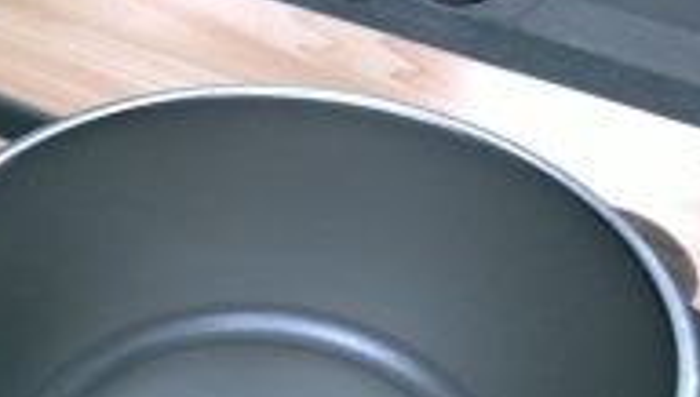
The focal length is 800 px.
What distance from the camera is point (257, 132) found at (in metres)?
0.10

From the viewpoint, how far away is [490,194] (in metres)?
0.10

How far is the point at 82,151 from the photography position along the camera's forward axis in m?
0.09

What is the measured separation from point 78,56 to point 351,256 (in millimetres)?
240

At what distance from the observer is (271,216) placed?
10.4cm

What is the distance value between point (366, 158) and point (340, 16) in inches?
57.74

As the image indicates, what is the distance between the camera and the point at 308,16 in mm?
353

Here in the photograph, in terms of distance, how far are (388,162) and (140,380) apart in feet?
0.15

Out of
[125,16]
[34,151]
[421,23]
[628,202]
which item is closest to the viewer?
[34,151]

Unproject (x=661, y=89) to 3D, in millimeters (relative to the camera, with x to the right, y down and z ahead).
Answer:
(528, -185, 1522)

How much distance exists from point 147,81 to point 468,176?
235 mm

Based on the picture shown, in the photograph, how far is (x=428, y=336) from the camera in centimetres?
10.6

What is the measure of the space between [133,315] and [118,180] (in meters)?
0.02

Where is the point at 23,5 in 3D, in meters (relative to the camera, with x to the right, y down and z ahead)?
(-0.139, -0.083, 0.328)

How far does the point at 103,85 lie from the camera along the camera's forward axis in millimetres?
302

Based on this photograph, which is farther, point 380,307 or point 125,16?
point 125,16

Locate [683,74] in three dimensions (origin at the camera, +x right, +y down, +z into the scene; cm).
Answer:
(57.6, -21.3, 155.8)

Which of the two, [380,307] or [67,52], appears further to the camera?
[67,52]

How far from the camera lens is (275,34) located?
34.0cm

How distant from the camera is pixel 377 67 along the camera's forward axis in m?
0.34

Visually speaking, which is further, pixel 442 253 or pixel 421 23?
pixel 421 23

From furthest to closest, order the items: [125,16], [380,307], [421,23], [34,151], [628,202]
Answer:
[421,23], [125,16], [628,202], [380,307], [34,151]
